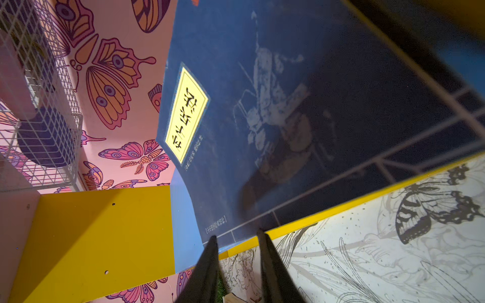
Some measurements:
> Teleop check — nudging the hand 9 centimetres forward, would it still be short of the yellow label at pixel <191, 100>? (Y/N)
N
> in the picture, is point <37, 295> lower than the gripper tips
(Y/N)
Y
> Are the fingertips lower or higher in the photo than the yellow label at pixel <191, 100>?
lower
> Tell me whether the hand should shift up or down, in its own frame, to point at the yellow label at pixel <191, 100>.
up
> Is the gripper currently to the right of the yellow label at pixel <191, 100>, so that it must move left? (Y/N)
Y
